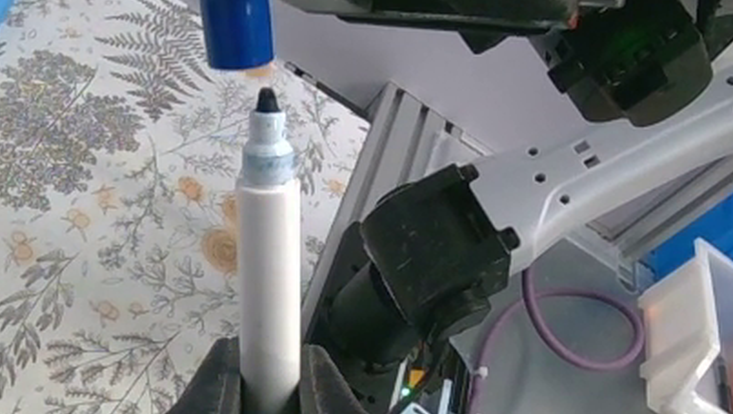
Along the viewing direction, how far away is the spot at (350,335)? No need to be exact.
0.52m
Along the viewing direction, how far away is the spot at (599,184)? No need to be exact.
0.45m
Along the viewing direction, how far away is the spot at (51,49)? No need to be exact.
0.57m
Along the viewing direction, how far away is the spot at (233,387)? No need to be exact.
0.11m
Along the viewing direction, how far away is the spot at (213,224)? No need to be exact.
0.55m
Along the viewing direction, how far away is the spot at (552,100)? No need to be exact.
0.77m
